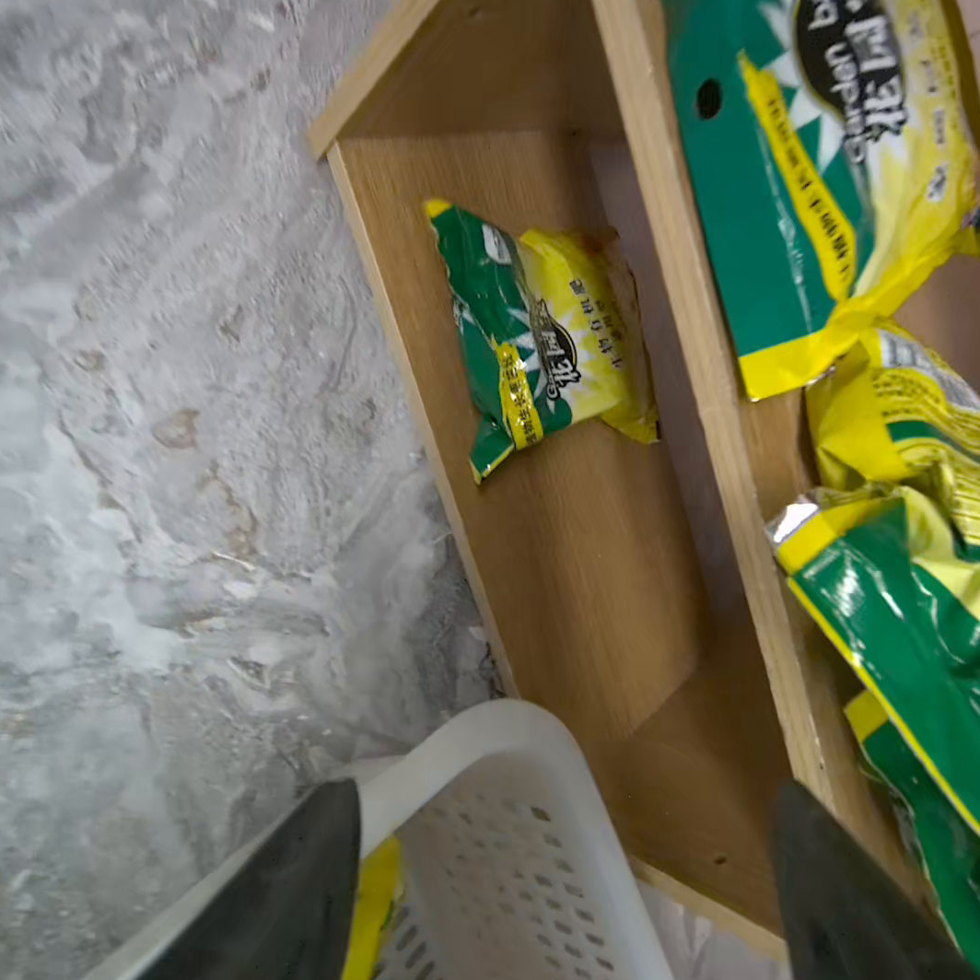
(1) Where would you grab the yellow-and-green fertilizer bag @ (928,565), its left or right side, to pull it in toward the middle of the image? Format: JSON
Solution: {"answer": "left"}
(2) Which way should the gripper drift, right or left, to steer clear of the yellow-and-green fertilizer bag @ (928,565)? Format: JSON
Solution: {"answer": "left"}
